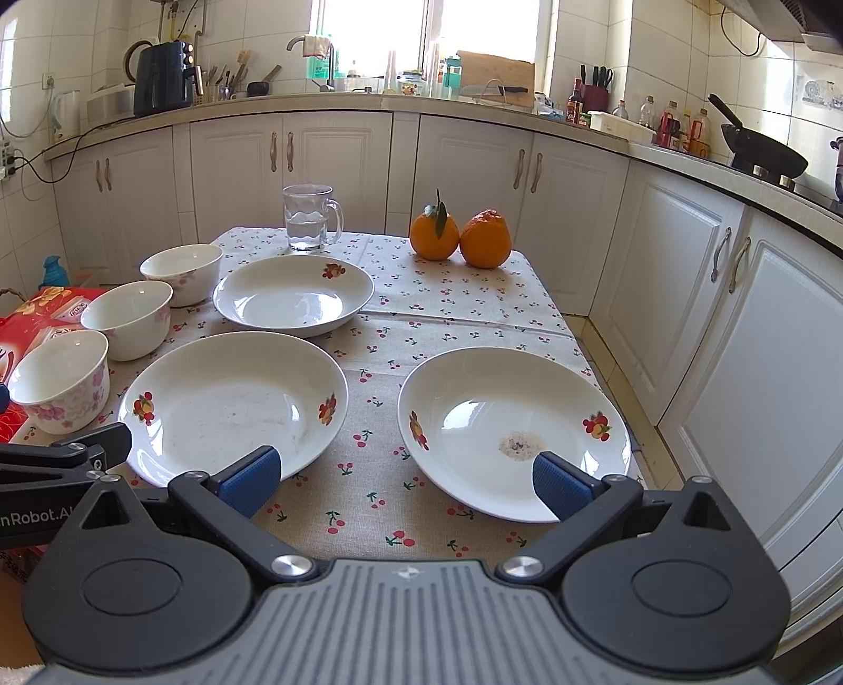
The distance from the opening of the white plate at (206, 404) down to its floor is 26 mm.
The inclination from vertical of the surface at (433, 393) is 50 deg.
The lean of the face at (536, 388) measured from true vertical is 53 deg.
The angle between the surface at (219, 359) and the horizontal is 38 deg.
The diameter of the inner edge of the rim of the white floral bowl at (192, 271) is 102 mm.
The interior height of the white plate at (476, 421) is 25 mm.
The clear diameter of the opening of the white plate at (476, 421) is 163 mm.
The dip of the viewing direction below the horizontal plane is 32 deg.
